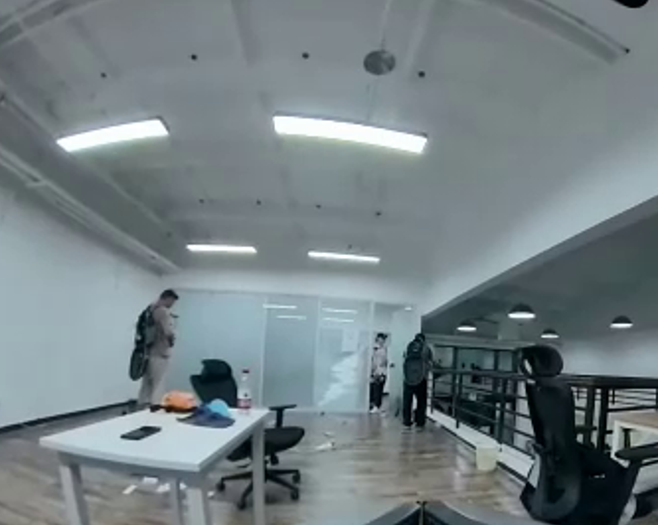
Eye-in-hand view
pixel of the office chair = <566, 443>
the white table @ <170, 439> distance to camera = 0.93 meters
